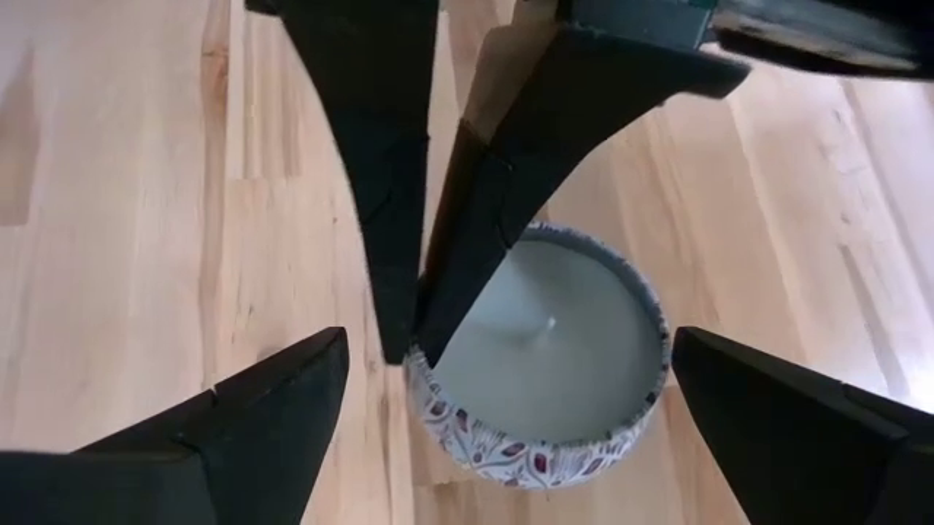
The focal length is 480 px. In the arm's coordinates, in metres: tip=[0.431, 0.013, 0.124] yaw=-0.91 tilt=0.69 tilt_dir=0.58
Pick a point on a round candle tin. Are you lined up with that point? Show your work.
Round candle tin: at (547, 358)
Going straight down, the gripper lands at: (522, 344)
Gap right in the picture ≈ 0.005 m
Gap up in the picture ≈ -0.004 m
Picture right, in the arm's axes = (cos(yaw), sin(yaw)) = (cos(-0.91), sin(-0.91)) = (0.614, -0.790)
Picture up, in the arm's axes = (-sin(yaw), cos(yaw)) = (0.790, 0.614)
Move = gap right * picture right + gap up * picture up = 0.005 * (0.614, -0.790) + (-0.004) * (0.790, 0.614) = (0.000, -0.006) m
New position = tip + move = (0.431, 0.013) + (0.000, -0.006) = (0.431, 0.007) m
Length of the move = sqrt(0.000^2 + (-0.006)^2) = 0.006 m
Lined up (within 0.02 m)? 0.006 < 0.02, so yes
